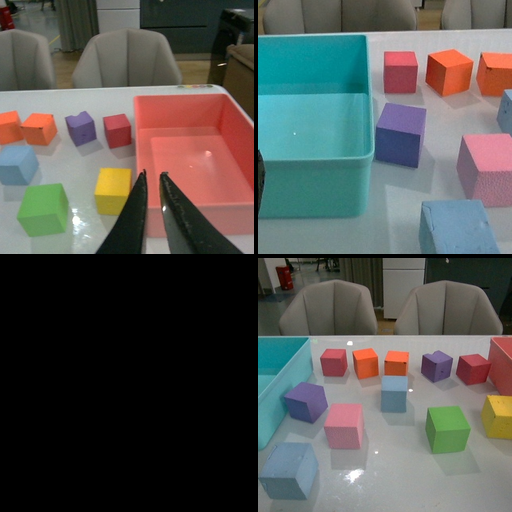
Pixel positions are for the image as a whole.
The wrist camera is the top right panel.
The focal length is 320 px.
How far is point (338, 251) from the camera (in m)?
0.33
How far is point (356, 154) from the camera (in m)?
0.46
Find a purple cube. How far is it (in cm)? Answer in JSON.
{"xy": [400, 135], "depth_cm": 40.6}
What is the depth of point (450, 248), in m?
0.27
